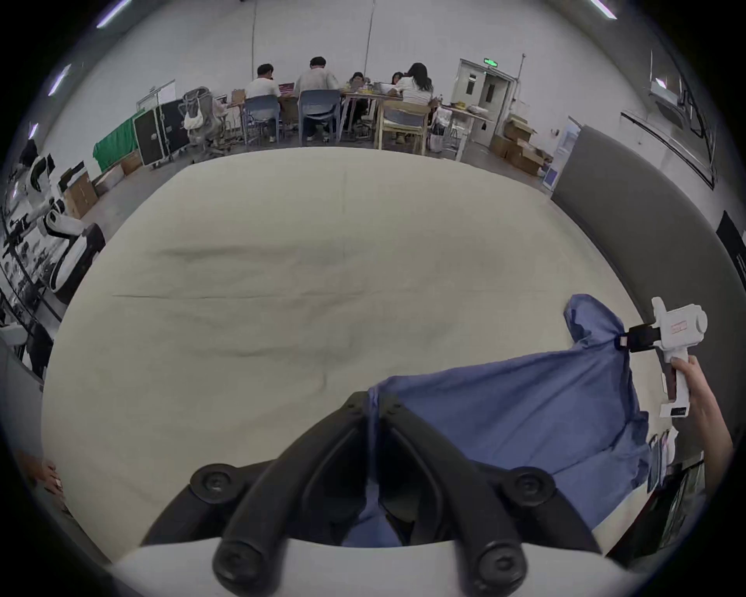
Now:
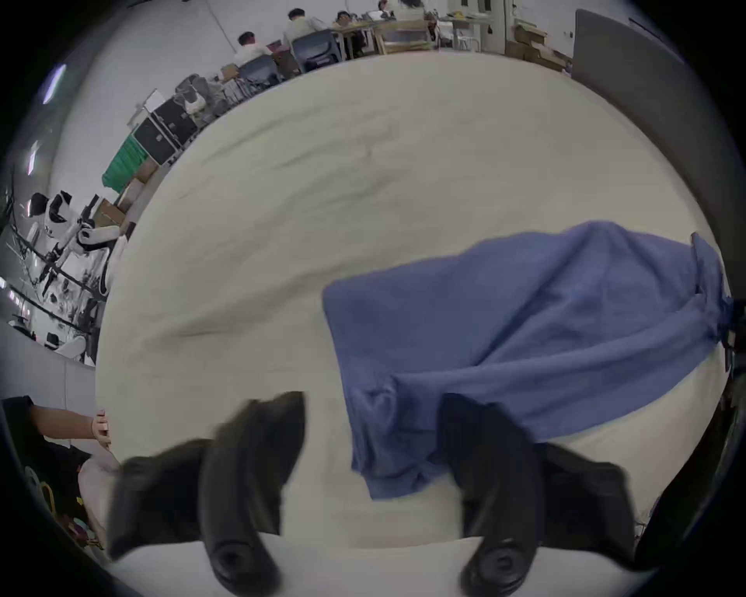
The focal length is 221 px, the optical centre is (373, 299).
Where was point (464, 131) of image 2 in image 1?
[431, 356]
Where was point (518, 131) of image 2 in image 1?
[488, 348]
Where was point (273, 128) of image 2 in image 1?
[233, 248]
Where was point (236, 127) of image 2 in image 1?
[203, 202]
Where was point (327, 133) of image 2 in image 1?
[284, 311]
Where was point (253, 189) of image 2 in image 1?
[199, 368]
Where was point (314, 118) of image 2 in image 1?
[277, 262]
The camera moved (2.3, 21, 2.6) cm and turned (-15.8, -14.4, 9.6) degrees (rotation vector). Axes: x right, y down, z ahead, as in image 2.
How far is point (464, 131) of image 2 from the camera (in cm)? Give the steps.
Match in image 1: (431, 356)
Lens distortion: too large to triangulate
Depth by eye ≈ 22.7 cm
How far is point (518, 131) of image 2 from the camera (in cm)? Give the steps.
Match in image 1: (488, 348)
Lens distortion: too large to triangulate
Depth by eye ≈ 21.6 cm
